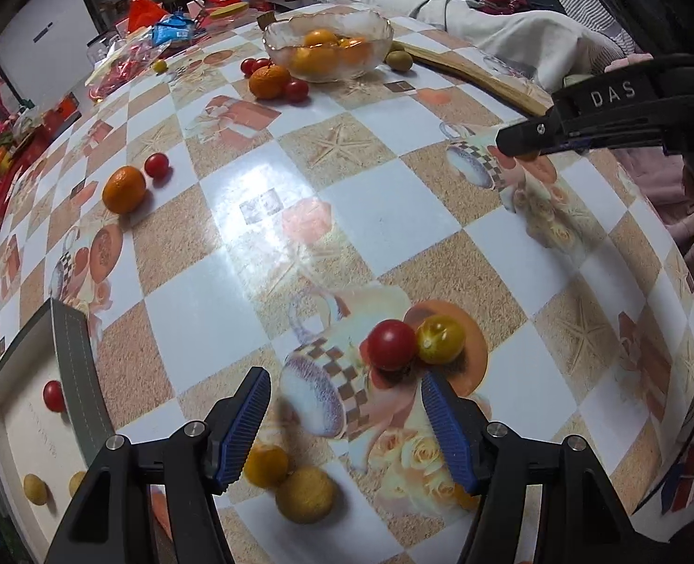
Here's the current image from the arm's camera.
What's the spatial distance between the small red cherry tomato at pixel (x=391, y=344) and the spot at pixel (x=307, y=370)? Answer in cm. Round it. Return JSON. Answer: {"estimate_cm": 4}
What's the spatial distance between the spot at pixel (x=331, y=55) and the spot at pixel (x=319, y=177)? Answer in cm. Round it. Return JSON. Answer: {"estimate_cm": 12}
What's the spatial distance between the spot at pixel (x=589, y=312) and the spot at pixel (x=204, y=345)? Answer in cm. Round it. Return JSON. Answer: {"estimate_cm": 23}
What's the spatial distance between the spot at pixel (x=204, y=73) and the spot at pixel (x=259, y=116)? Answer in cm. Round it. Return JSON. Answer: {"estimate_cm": 16}
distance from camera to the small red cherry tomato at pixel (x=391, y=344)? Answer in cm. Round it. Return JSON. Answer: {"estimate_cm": 12}
